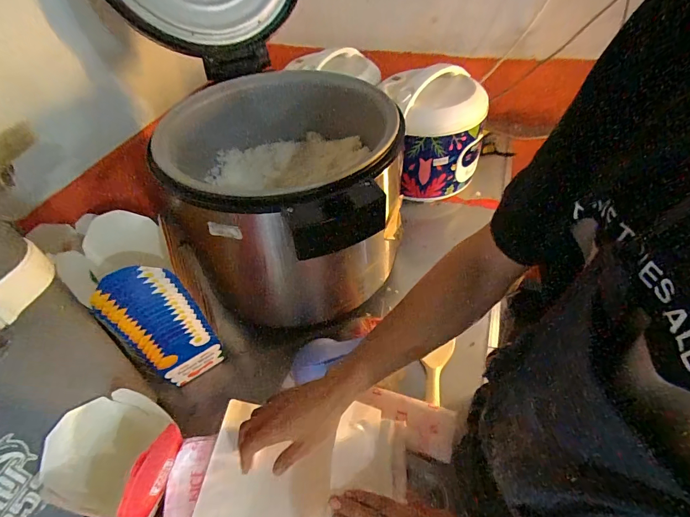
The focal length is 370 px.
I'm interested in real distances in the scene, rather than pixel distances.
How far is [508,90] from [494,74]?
0.207ft

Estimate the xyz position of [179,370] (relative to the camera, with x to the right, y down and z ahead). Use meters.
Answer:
(-0.259, 0.175, 0.578)

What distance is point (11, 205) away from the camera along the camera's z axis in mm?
582

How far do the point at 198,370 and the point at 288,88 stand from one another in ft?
1.702

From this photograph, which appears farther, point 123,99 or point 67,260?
point 123,99

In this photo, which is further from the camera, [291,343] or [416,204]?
[416,204]

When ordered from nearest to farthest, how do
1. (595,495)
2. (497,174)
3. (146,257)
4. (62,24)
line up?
1. (595,495)
2. (146,257)
3. (62,24)
4. (497,174)

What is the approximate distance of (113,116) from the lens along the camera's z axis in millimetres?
784

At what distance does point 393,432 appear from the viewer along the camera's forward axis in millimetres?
512

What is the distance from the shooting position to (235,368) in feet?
2.119

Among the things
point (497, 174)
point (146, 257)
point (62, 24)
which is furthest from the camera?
point (497, 174)

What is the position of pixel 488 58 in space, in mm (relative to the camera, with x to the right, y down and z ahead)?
(407, -568, 1047)

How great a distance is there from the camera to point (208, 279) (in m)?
0.602

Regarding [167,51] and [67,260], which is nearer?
[67,260]

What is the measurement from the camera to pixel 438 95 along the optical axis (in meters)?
0.752

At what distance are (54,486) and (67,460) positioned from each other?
0.026 m

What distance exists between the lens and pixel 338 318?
24.89 inches

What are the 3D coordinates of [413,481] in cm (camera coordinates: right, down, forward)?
(9.0, 29.2, 48.3)

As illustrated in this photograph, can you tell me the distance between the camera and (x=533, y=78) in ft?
3.073

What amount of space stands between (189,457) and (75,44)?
723 millimetres

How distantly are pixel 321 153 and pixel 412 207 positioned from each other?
265 mm

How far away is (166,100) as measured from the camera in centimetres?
77.5

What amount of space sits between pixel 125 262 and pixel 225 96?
34.5 centimetres
